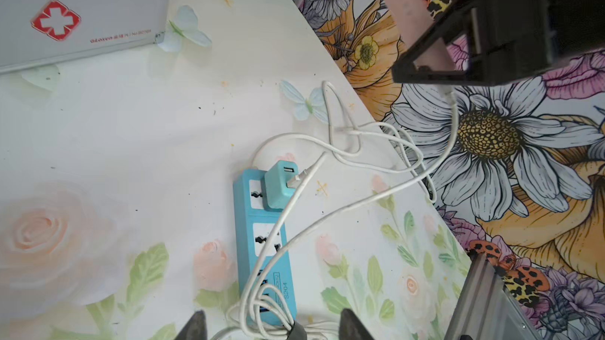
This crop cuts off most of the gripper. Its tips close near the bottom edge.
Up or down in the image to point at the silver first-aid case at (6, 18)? up
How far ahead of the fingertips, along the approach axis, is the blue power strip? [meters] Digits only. 0.175
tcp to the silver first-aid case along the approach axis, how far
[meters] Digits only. 0.188
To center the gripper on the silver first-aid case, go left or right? left
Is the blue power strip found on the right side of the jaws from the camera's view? No
